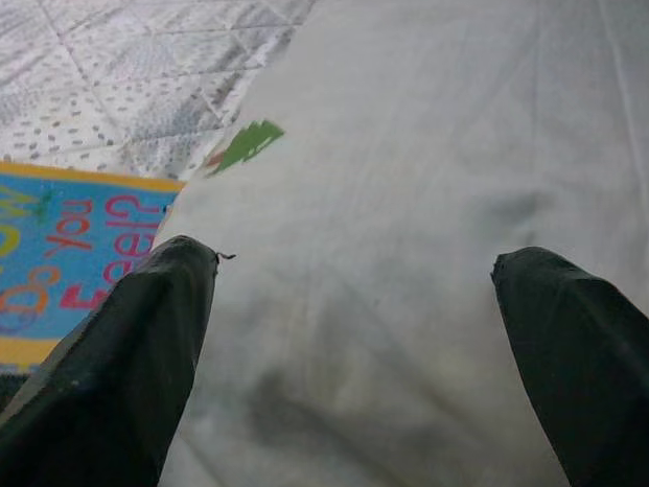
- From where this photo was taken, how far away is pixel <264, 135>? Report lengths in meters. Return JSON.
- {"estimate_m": 0.218}
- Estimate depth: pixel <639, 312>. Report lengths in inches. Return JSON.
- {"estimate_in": 2.7}
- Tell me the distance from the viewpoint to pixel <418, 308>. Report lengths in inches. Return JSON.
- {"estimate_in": 5.8}
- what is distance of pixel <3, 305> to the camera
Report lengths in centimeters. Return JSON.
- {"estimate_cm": 26.6}
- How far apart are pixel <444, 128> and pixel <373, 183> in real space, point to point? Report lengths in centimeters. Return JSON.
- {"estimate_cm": 3.9}
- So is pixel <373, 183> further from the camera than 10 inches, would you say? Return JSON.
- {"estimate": false}
